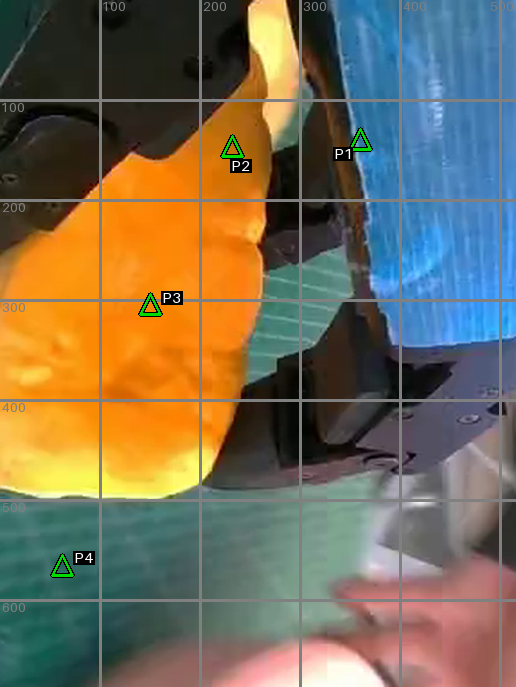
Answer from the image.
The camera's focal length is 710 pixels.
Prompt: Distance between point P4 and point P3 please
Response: 20.0 cm

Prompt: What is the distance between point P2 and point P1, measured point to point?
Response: 6.6 cm

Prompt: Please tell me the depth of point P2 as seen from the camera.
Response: 12.5 cm

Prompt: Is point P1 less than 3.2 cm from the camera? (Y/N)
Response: N

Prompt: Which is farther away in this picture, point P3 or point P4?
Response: Point P4

